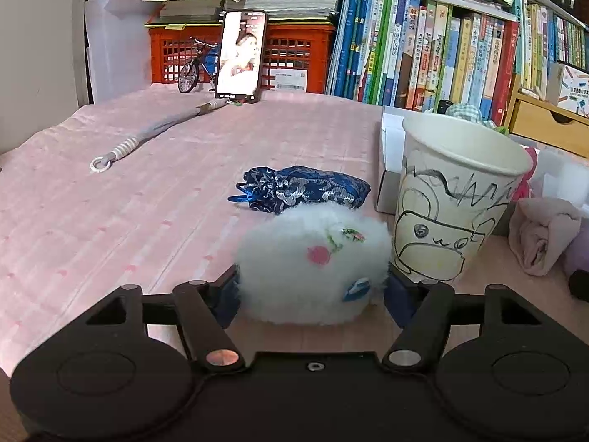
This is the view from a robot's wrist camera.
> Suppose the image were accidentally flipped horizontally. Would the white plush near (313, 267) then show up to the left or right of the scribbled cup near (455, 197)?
Right.
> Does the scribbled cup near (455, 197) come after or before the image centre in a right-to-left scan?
Before.
